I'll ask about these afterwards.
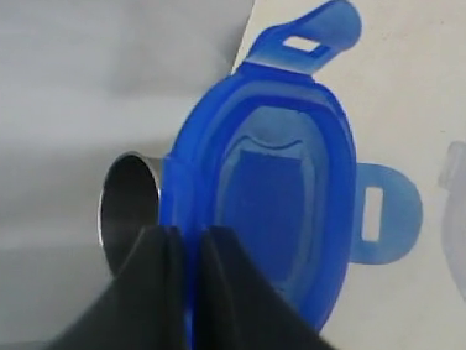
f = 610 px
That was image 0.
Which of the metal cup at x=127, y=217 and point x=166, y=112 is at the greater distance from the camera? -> Point x=166, y=112.
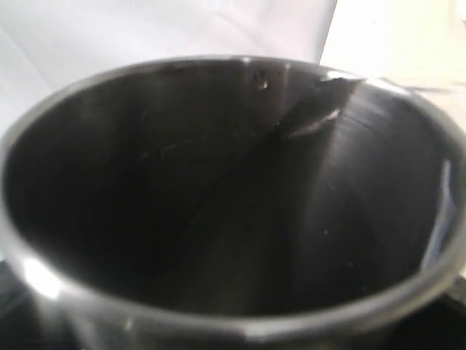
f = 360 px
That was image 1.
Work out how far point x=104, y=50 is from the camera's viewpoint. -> 39 cm.
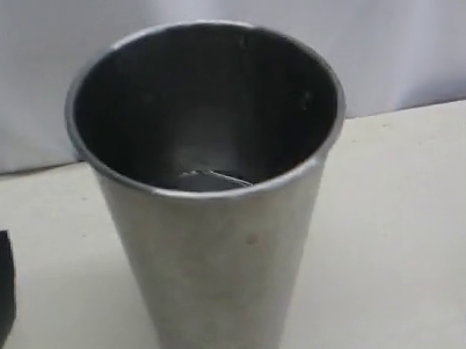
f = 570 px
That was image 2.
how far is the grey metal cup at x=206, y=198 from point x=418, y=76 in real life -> 28 cm.
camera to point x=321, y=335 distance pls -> 29 cm.
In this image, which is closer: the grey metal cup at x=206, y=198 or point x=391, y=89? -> The grey metal cup at x=206, y=198.
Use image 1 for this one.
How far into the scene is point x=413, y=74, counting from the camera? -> 38 cm.
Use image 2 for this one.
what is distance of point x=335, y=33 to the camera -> 35 cm.
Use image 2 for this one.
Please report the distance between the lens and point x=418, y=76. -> 40 cm.
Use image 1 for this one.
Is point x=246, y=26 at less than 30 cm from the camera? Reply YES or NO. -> NO.
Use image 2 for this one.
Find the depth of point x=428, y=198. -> 35 cm.
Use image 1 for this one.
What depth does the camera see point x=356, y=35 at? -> 50 cm.
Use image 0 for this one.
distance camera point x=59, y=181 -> 51 cm.
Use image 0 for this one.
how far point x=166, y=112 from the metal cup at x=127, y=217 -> 14 cm.
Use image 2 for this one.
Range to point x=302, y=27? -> 35 cm.
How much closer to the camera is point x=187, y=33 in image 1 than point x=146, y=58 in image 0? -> 8 cm.
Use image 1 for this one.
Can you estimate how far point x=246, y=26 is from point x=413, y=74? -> 22 cm.
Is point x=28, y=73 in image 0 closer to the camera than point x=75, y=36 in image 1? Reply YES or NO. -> NO.
